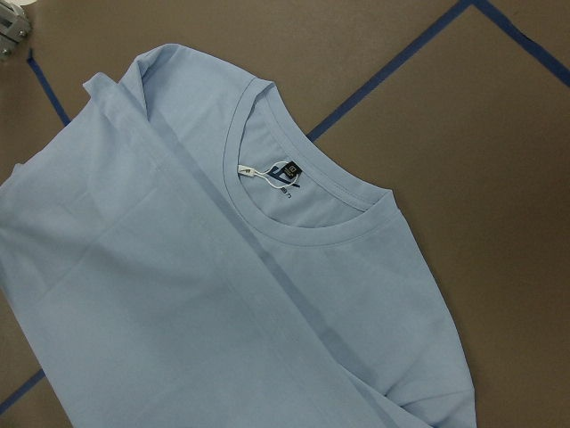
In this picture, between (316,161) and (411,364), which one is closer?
(411,364)

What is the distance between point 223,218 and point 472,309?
23.6 cm

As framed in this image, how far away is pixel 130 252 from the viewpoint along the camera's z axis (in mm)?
440

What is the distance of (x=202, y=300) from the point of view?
0.40 m

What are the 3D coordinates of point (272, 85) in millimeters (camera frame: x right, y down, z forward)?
(-14, -125, 404)

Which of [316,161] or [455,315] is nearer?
[455,315]

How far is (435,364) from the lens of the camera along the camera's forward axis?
32.9 cm

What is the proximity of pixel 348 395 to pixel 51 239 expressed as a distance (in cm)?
37.3

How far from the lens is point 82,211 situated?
47.0cm

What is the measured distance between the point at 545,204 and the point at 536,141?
0.168 ft

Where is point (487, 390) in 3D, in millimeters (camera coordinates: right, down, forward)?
(155, 136, 316)

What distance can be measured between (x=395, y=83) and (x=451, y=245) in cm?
15.2

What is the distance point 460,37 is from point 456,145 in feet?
0.32

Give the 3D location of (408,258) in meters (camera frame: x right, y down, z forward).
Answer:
(0.103, 0.038, 0.346)

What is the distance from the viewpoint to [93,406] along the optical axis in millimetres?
430

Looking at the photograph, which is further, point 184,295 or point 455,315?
point 184,295

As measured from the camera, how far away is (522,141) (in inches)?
13.05

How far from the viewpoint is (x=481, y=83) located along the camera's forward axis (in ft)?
1.14

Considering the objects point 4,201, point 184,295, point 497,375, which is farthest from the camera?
point 4,201

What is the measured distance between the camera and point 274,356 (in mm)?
373

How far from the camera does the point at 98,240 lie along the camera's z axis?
0.46 m

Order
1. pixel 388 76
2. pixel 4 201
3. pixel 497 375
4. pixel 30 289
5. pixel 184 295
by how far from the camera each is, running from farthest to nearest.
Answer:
pixel 4 201 → pixel 30 289 → pixel 184 295 → pixel 388 76 → pixel 497 375

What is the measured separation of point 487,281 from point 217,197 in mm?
254
